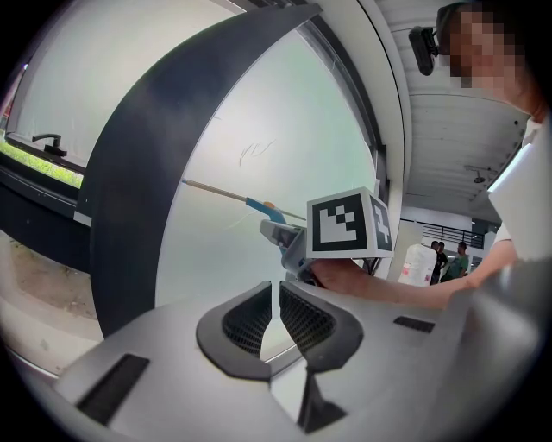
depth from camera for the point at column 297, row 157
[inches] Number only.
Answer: 14.7
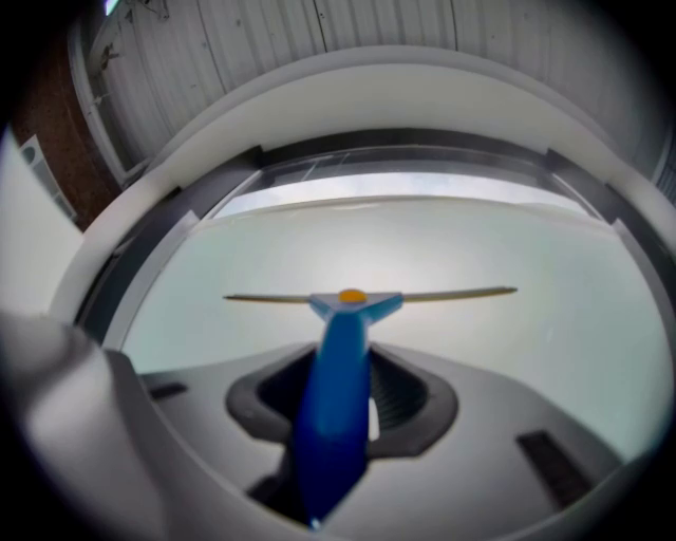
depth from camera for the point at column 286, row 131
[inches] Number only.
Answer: 24.7
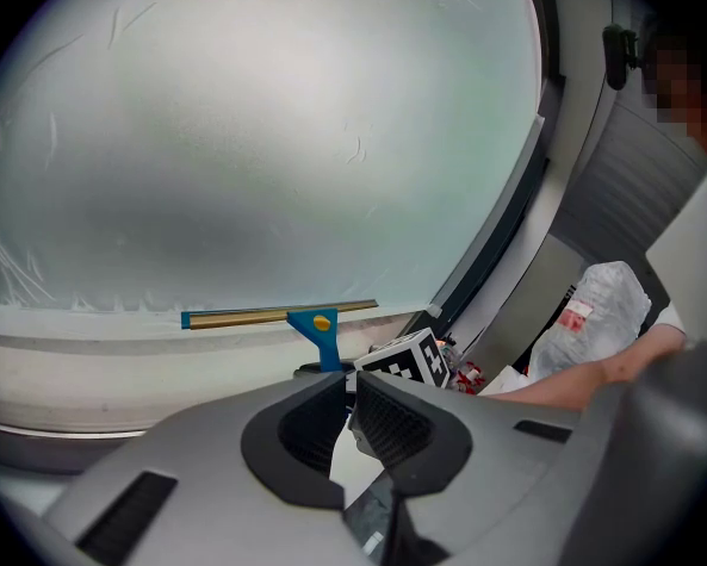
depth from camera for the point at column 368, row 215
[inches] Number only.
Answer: 9.8
